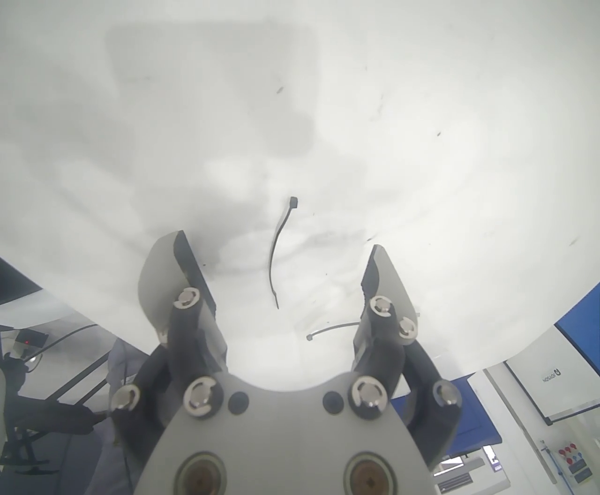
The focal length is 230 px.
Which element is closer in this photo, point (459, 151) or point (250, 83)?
point (250, 83)

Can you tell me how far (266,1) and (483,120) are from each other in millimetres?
103

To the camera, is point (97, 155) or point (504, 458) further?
point (504, 458)

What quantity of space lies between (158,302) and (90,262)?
0.059 m

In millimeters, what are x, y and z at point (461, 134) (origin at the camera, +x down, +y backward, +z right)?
(-52, -100, 79)

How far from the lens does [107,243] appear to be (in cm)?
10.5

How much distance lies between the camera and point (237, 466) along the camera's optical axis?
4.7cm

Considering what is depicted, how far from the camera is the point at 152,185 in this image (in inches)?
3.57

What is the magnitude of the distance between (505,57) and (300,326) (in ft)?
0.665

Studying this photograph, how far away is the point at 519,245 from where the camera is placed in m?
0.174

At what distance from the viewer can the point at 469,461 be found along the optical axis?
11.410ft

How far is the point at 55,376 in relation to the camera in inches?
50.74

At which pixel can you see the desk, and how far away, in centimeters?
(422, 117), 9.2 centimeters

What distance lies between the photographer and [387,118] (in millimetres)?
90

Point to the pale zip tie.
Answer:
(334,327)

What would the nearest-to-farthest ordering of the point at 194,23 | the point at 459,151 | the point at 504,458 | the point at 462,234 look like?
the point at 194,23, the point at 459,151, the point at 462,234, the point at 504,458

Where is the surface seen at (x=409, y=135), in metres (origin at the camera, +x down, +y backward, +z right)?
(-0.049, -0.096, 0.052)

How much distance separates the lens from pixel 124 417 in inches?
2.40

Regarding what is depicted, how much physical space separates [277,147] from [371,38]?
4.8cm
